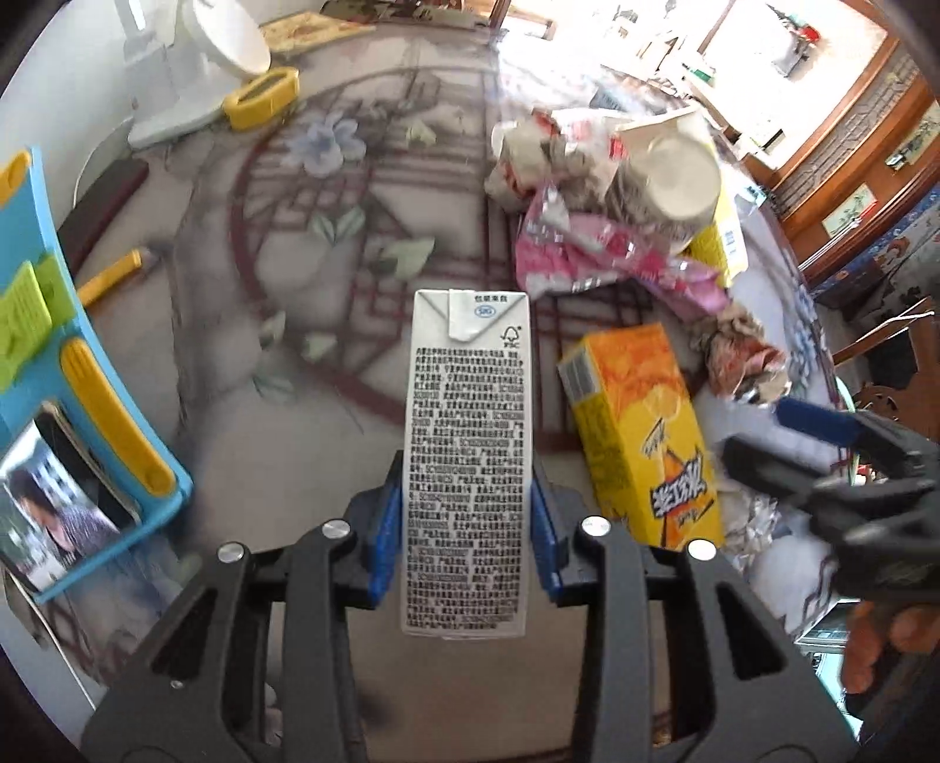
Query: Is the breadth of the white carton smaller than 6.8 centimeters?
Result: yes
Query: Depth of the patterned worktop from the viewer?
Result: about 16.6 centimeters
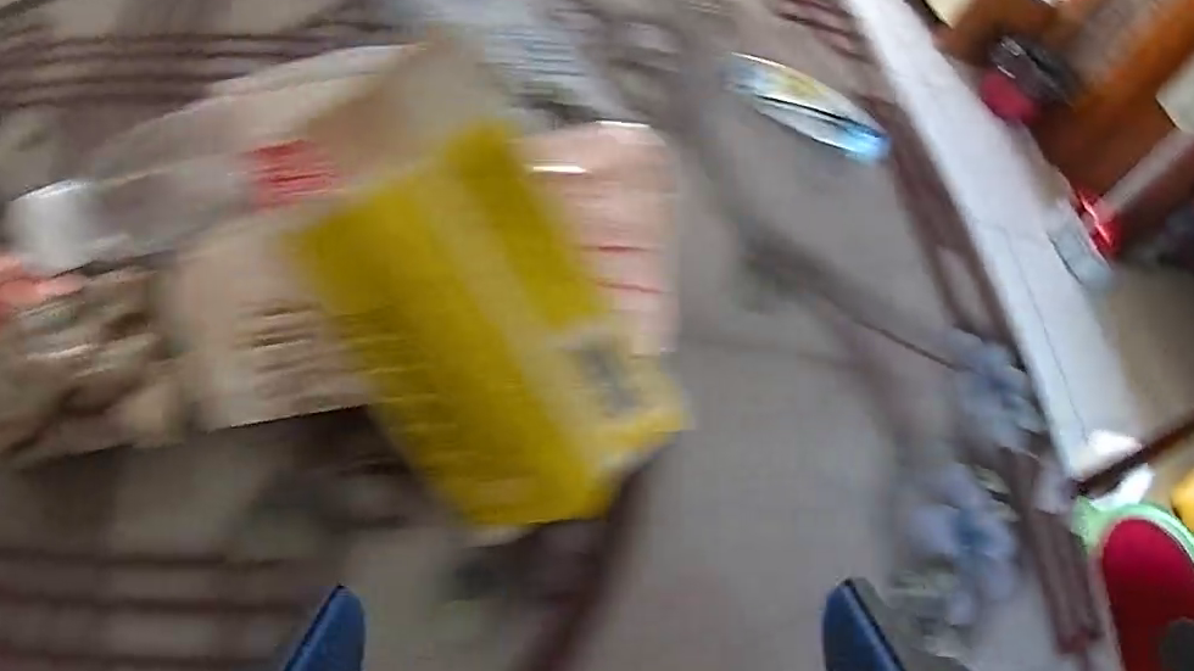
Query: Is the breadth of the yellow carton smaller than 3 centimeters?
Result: no
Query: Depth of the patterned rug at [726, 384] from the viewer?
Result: about 29.5 centimeters
